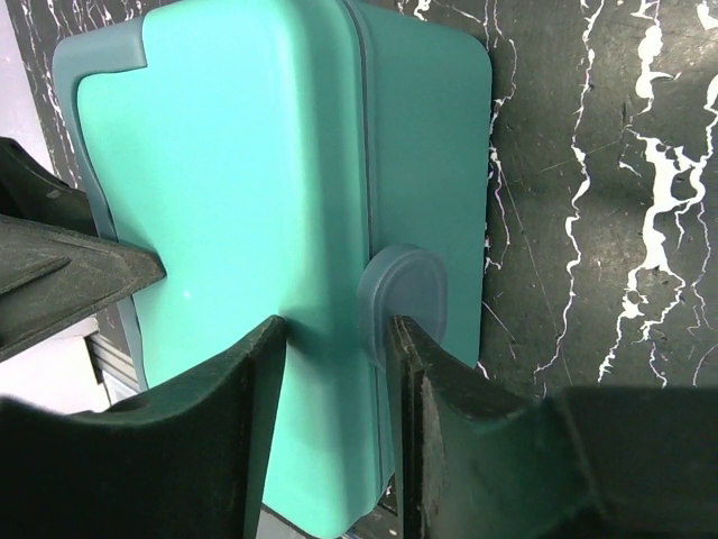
Q: Next, the distance between the spot at pixel (462, 172) and the spot at pixel (45, 54). (Unit: m) Leave out the unit.
A: 0.556
Q: Next, the distance between the spot at pixel (266, 412) and the spot at pixel (311, 202). (Unit: m) Leave out the unit.
A: 0.060
Q: Next, the distance between the spot at pixel (486, 241) and the spot at pixel (202, 261). (Unit: m) Leave out the unit.
A: 0.165
Q: closer to camera: the spot at pixel (311, 202) or the spot at pixel (266, 412)?
A: spot at pixel (266, 412)
Q: camera to the spot at pixel (462, 172) distance pls
(Unit: m) Leave out the unit.
A: 0.209
Q: Estimate how far from the lens the spot at pixel (45, 54) is. (Unit: m) Leave out the unit.
A: 0.512
